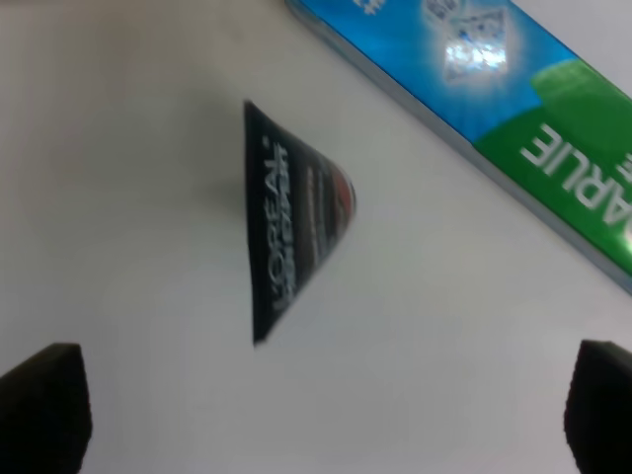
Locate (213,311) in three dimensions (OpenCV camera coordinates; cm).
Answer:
(-5.7, 4.0, 33.9)

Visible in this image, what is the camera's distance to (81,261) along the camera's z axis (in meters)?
0.35

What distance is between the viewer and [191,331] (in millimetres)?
342

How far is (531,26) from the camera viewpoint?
259 mm

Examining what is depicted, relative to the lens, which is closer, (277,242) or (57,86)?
(277,242)

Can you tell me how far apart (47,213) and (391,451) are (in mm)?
237

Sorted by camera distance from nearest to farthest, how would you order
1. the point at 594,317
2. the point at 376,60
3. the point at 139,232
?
the point at 376,60, the point at 594,317, the point at 139,232

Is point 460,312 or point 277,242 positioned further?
point 460,312

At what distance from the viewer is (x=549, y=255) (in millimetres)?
307

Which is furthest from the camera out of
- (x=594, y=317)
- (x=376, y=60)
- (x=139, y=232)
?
(x=139, y=232)

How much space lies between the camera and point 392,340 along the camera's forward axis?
32.4 centimetres

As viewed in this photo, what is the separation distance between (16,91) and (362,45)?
204mm

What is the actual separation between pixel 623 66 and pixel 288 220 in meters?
0.19

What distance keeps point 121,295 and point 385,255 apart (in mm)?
154

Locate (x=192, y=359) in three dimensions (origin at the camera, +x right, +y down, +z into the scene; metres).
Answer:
(-0.070, 0.068, 0.344)

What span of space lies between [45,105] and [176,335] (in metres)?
0.15

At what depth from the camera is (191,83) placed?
0.33 metres

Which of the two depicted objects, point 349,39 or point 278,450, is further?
point 278,450

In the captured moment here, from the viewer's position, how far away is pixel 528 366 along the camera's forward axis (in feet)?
1.03

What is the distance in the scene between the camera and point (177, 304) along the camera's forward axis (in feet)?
1.12

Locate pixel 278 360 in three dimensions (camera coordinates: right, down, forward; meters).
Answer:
(-0.020, 0.068, 0.335)

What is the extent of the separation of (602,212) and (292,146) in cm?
14.1

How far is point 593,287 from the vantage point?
0.30 metres
